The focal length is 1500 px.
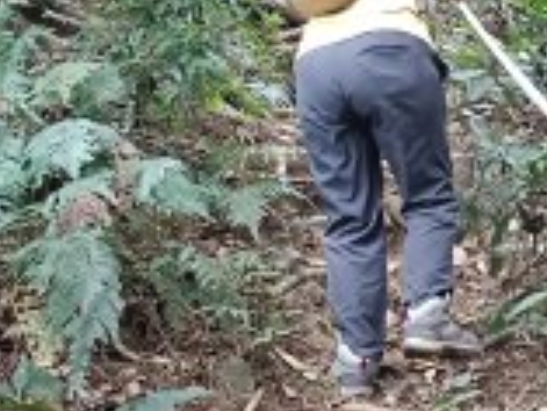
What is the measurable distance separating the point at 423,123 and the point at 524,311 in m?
0.69

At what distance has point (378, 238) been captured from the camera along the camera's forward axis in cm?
419

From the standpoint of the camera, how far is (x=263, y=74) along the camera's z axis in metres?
6.34

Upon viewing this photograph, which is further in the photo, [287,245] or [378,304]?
[287,245]

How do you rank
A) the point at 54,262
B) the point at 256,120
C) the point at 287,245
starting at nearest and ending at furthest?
the point at 54,262 → the point at 287,245 → the point at 256,120

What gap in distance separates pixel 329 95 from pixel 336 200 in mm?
294

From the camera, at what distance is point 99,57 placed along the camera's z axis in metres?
5.32

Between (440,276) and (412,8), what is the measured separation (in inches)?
29.9

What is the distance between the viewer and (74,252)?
3.78 meters

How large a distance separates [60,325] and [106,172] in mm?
661

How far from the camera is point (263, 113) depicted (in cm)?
612

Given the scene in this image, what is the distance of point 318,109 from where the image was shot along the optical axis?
13.7 feet

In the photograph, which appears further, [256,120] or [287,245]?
[256,120]

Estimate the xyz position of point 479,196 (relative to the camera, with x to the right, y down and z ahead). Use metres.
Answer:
(0.67, -0.03, 4.87)

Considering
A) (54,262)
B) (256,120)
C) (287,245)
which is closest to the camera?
(54,262)

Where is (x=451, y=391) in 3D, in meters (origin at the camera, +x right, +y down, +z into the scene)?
(0.49, 0.51, 4.16)

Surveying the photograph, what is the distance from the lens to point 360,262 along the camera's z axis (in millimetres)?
4130

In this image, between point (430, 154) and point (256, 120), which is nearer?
point (430, 154)

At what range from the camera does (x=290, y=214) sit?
5.34 metres

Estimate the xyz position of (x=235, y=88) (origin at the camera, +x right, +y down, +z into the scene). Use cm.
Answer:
(-15, -45, 585)

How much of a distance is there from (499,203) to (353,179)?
79cm

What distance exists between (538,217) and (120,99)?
4.71ft

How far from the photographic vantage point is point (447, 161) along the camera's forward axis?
13.7ft
